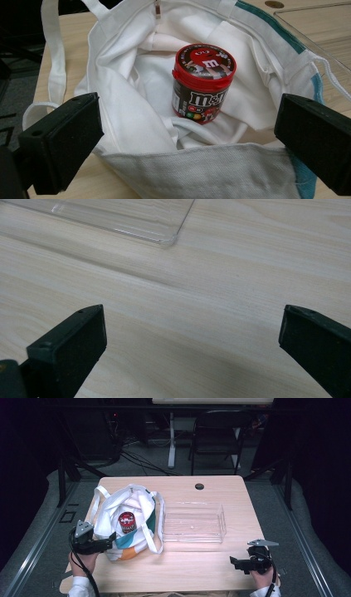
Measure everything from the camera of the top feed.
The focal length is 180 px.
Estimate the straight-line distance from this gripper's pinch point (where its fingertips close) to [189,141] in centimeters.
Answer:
8.9

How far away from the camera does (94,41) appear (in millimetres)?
209

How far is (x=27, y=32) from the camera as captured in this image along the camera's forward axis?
1.241 meters

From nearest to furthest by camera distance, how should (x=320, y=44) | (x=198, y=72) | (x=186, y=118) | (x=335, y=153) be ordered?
(x=335, y=153) < (x=198, y=72) < (x=186, y=118) < (x=320, y=44)

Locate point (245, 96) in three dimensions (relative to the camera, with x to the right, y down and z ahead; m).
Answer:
(0.099, -0.004, 0.251)

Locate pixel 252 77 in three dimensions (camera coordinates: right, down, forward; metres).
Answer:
(0.106, -0.029, 0.242)

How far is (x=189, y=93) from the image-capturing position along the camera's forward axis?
18.6 cm

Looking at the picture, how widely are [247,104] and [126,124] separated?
0.154 metres

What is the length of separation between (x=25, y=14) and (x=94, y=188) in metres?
1.473

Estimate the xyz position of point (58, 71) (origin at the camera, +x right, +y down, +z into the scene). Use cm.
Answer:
(-18.7, -4.4, 28.6)

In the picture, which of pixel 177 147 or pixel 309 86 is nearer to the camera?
pixel 309 86

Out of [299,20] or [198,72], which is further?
[299,20]

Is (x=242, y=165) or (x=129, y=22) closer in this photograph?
(x=242, y=165)

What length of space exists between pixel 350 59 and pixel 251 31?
224mm

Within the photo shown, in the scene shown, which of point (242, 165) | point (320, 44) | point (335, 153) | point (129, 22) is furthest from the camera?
point (320, 44)

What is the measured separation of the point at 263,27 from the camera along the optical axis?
0.243m

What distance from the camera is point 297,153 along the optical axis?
0.080 meters

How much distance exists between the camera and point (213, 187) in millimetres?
107

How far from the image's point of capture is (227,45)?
269mm

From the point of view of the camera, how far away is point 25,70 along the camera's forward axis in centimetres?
134.9

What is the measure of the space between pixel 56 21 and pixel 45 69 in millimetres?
80

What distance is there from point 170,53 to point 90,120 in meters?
0.244

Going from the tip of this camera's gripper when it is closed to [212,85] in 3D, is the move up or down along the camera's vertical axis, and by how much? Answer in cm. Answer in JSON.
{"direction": "up", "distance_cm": 2.0}

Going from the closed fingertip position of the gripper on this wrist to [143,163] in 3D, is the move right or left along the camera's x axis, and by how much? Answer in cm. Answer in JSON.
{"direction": "left", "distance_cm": 3.0}

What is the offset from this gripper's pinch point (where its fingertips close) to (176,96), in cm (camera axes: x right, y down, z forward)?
(-0.9, -1.0, 9.5)

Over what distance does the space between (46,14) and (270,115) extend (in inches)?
13.34

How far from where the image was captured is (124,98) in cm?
18.4
